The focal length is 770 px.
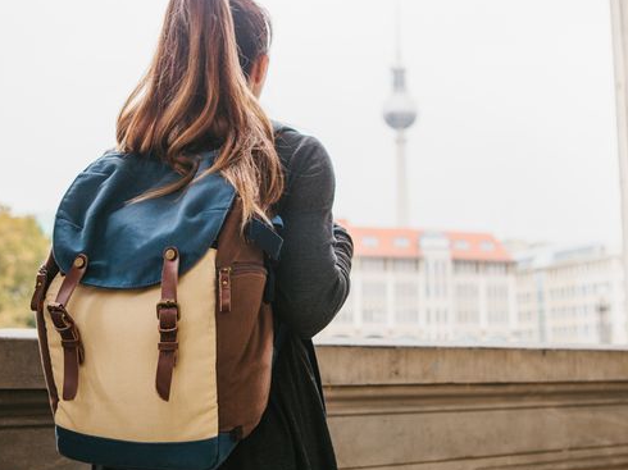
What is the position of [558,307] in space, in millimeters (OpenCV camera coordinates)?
(913, 273, 2888)

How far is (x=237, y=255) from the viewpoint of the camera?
115 cm

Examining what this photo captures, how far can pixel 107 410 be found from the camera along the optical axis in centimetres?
112

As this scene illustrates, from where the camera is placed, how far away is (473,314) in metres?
2.74

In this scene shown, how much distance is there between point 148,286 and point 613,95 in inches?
94.7

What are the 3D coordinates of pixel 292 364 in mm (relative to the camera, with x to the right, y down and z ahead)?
(-37, 225, 1348)

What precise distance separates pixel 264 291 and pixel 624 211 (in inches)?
77.5

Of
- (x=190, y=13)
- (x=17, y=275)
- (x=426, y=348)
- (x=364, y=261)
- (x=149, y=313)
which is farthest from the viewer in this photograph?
(x=17, y=275)

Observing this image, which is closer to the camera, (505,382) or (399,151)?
(505,382)

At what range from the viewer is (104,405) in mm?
1119

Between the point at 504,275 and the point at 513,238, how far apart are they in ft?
0.47

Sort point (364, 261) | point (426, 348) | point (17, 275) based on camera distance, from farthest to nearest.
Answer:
point (17, 275) > point (364, 261) > point (426, 348)

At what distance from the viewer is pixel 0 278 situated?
34.2 feet

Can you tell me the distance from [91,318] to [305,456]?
433 millimetres

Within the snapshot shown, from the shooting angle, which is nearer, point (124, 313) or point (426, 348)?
point (124, 313)

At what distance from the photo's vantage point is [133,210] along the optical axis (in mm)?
1189

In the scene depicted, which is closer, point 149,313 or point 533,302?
point 149,313

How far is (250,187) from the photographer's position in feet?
3.89

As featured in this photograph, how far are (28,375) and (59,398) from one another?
38 centimetres

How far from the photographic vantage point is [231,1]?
53.6 inches

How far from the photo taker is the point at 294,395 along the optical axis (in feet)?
4.36

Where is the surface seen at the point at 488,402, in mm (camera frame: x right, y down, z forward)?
(476, 457, 2105)

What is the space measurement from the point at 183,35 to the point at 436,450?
1271 mm
